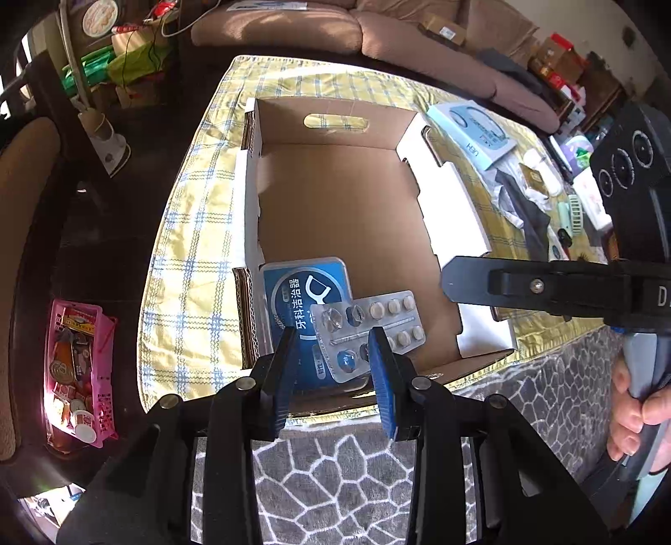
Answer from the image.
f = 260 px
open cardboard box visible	Yes.
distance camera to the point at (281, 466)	14.7 centimetres.
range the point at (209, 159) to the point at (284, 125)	8.4 centimetres.
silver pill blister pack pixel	(377, 310)
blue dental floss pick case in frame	Yes.
